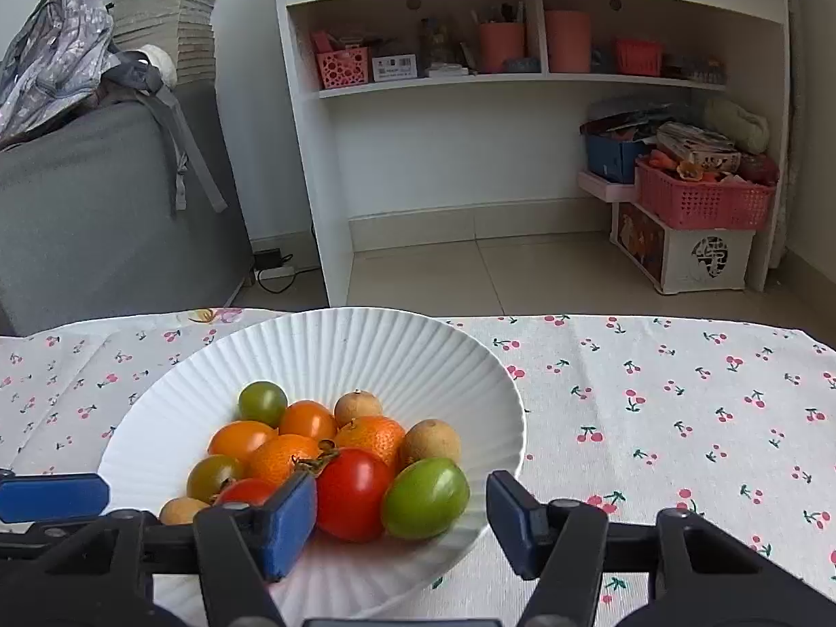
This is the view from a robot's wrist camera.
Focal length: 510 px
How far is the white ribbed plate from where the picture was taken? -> 10.7 inches
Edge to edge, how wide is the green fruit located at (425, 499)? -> 1.4 inches
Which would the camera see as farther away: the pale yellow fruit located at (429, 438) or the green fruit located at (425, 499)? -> the pale yellow fruit
